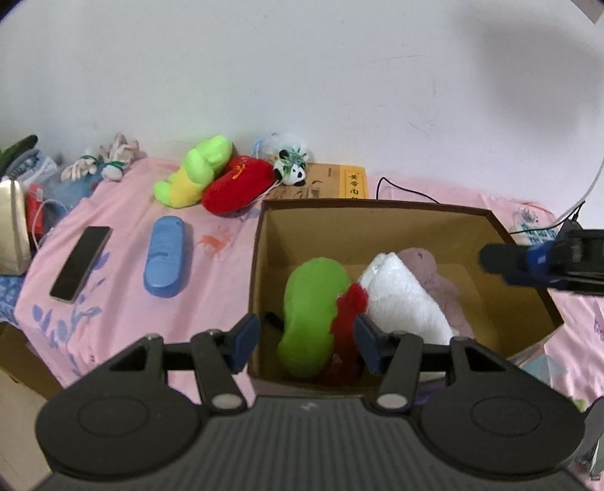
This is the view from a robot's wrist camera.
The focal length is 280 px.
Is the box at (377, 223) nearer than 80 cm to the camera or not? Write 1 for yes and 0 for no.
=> 1
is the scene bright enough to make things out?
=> yes, it's well lit
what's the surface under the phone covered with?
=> pink patterned cloth
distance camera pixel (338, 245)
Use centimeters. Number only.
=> 37.1
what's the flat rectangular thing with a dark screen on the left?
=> a smartphone
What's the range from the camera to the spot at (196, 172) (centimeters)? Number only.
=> 43.9
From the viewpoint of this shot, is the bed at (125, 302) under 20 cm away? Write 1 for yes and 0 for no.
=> 0
